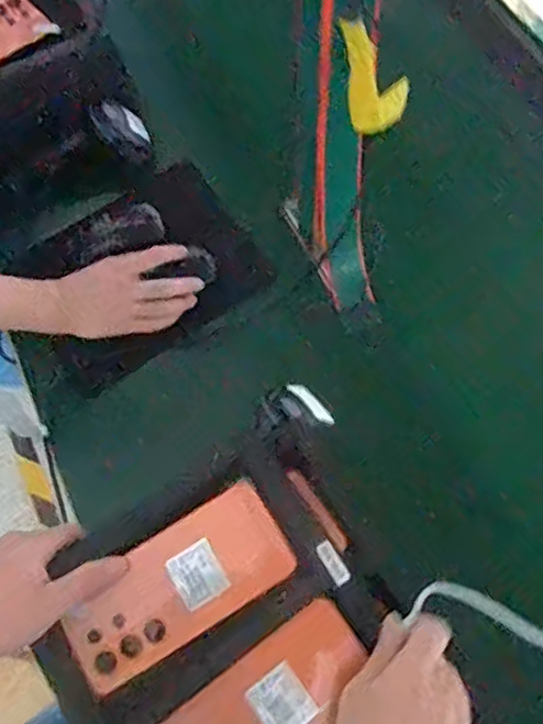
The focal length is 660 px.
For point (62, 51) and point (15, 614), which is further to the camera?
point (62, 51)

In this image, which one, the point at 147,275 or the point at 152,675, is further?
the point at 147,275

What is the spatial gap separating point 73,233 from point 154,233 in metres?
0.103

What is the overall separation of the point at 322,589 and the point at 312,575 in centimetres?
1.2

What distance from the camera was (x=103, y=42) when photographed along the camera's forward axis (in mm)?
755

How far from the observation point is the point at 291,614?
0.496 m

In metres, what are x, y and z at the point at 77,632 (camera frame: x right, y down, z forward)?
(-0.140, 0.193, 0.487)

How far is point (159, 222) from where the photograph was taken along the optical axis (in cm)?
75.9

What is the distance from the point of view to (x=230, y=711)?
0.480m

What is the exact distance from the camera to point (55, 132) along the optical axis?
0.767 meters

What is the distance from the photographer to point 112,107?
2.516ft

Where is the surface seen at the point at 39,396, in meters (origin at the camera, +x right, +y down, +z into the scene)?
(-0.248, 0.035, 0.707)

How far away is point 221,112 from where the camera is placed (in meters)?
0.770

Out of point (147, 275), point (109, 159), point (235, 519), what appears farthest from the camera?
point (109, 159)

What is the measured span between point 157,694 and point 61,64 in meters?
0.660

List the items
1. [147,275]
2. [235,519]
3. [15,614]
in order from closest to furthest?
[15,614], [235,519], [147,275]

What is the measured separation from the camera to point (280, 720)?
18.74 inches

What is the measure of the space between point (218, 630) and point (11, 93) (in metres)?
0.618

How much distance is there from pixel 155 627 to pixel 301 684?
112 mm

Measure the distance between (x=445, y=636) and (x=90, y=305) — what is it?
45.0 cm

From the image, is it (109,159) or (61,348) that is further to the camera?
(109,159)

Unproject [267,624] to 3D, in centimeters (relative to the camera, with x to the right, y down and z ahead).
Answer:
(-0.3, 19.1, 49.6)

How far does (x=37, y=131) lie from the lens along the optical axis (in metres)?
0.762
